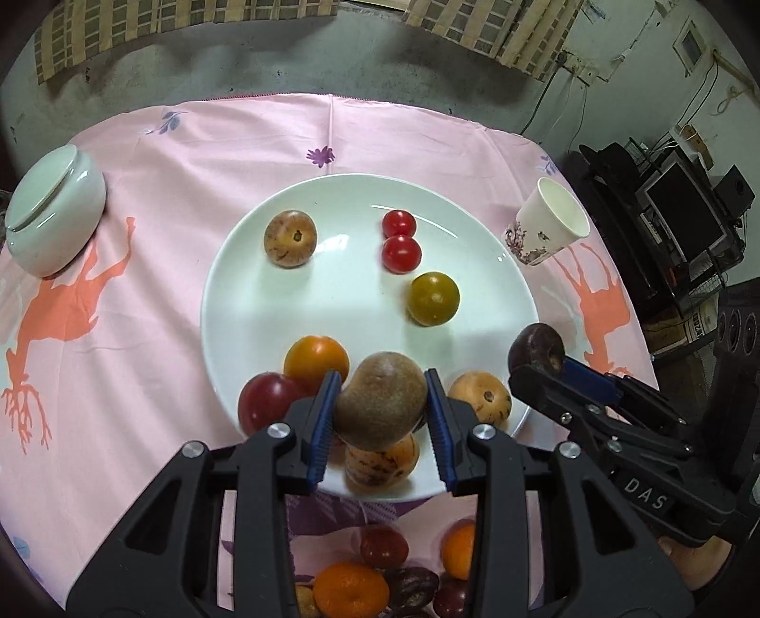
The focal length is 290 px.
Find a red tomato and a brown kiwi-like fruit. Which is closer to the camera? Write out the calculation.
Red tomato: at (402, 254), depth ≈ 22.4 cm
Brown kiwi-like fruit: at (381, 404), depth ≈ 9.6 cm
Depths: 9.6 < 22.4
Answer: brown kiwi-like fruit
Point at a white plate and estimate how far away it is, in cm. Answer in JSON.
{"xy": [257, 307], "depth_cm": 19.7}
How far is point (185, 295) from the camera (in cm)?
18.7
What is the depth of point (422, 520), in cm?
16.3
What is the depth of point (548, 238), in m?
0.24
